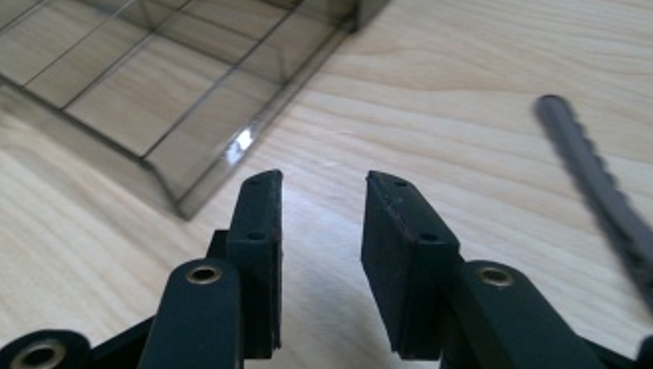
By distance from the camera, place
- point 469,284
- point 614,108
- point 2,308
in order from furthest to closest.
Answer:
point 614,108 → point 2,308 → point 469,284

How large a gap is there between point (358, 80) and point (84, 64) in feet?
0.39

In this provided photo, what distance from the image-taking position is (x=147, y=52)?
0.603ft

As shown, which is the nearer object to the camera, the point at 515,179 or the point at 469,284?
the point at 469,284

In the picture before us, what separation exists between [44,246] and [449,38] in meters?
0.17

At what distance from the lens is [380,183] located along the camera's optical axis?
0.09 m

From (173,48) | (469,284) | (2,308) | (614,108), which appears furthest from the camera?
(173,48)

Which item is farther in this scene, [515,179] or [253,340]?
[515,179]

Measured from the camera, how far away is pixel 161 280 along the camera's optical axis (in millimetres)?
125

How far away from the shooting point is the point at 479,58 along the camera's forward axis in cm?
17.7

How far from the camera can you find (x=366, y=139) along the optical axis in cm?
15.4

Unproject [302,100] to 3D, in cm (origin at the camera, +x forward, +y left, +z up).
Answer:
(16.6, 0.9, 3.2)

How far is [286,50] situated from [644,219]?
0.409 ft

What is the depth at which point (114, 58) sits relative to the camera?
7.17 inches

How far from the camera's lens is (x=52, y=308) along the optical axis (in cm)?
12.0

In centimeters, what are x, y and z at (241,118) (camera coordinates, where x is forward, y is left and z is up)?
(15.2, 3.1, 2.4)

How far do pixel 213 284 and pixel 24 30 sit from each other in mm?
204

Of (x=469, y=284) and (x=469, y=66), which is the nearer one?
(x=469, y=284)

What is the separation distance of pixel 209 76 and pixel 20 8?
12.1cm

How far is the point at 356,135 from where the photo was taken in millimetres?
155

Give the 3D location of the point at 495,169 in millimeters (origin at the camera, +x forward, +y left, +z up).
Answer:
(146, -55, 5)

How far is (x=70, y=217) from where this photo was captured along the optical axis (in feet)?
0.45

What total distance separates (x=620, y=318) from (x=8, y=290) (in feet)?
0.57
